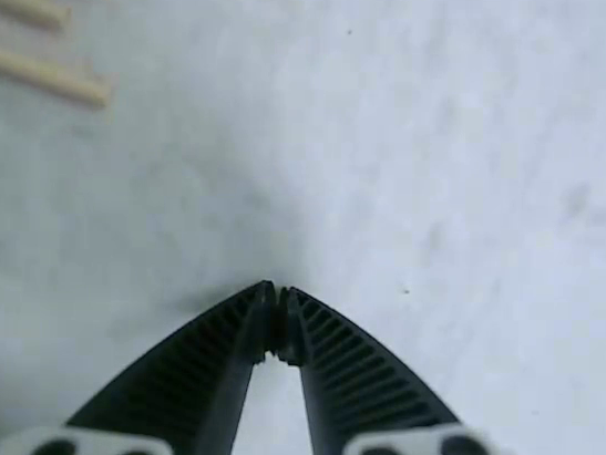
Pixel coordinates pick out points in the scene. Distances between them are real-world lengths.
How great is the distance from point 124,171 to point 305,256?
0.171 feet

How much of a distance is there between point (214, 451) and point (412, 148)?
87mm

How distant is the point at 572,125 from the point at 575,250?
1.44 inches

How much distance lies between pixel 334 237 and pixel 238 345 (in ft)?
0.149

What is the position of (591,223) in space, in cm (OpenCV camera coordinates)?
(8.2, -0.1, 14.7)

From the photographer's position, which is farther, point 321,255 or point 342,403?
point 321,255

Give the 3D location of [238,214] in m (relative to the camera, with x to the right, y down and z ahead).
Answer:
(-0.017, -0.003, 0.132)

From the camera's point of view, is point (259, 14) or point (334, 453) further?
point (259, 14)

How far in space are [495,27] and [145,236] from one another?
103 millimetres

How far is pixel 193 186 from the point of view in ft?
0.418

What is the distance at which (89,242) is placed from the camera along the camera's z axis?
128 millimetres

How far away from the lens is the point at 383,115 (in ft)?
0.424

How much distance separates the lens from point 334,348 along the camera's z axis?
0.349 ft

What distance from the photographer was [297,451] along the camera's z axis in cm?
15.3

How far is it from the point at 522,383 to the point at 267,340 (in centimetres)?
8.7

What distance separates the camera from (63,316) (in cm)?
13.3

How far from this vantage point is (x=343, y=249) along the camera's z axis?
0.139m

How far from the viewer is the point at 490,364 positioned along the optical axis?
6.19 inches

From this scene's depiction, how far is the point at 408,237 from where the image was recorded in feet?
0.462

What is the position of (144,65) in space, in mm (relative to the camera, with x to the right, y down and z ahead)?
(-38, -38, 117)
